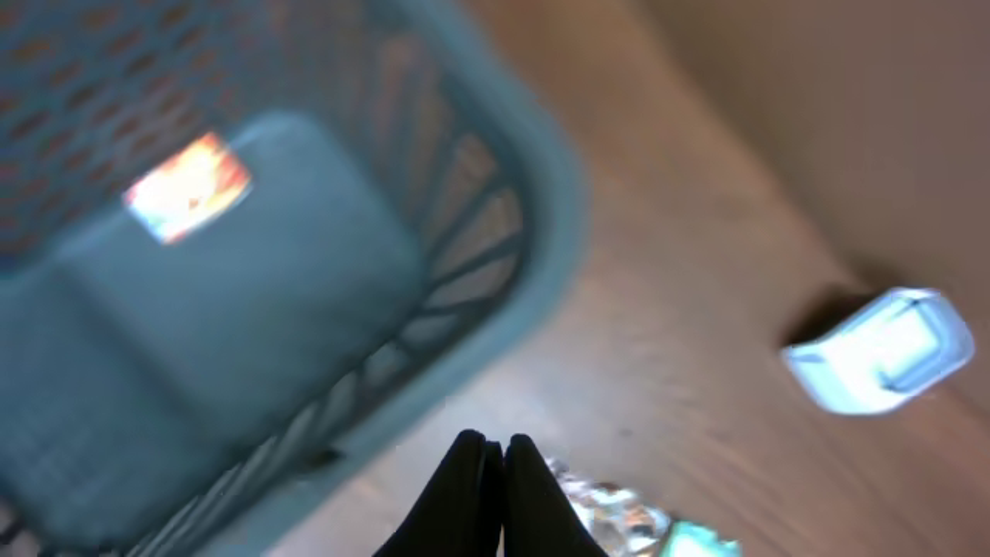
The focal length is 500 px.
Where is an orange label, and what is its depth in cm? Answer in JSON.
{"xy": [187, 186], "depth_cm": 39.8}
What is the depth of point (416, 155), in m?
0.325
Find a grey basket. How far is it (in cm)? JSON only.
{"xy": [511, 232], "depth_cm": 25.4}
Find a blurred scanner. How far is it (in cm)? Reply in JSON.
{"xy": [882, 355], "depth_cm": 49.3}
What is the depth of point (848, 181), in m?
0.524
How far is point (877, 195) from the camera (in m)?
0.508
